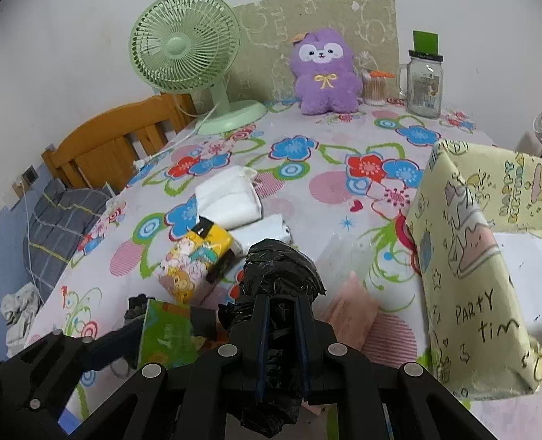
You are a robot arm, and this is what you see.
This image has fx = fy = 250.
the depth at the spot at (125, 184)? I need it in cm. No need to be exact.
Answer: Its depth is about 86 cm.
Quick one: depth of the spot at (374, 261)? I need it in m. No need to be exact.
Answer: I'd say 0.19 m.
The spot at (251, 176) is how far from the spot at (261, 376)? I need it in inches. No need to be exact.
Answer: I'd say 10 in.
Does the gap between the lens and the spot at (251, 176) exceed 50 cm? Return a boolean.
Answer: false
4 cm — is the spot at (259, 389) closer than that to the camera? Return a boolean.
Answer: false
